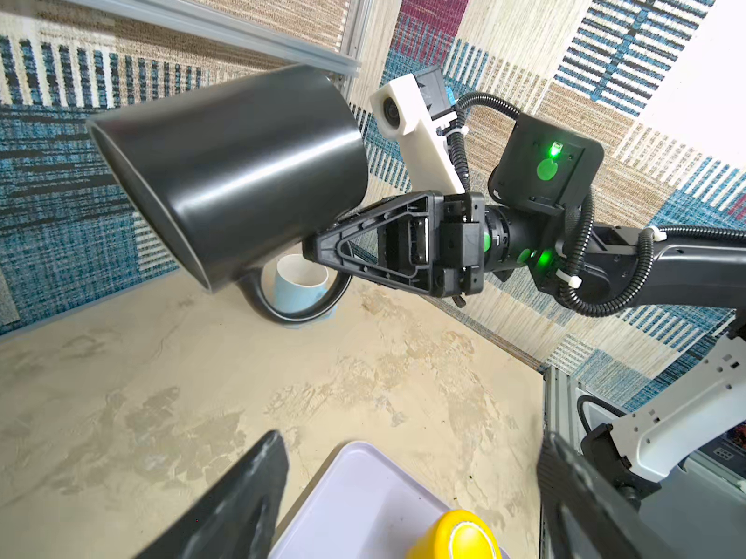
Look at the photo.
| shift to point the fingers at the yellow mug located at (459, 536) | 41 mm right / 273 mm down |
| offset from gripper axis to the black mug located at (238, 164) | 70 mm left / 68 mm up |
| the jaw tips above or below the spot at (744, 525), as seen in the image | above |
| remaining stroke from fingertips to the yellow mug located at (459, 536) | 103 mm |
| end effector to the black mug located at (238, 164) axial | 65 mm |
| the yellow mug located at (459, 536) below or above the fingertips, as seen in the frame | below |
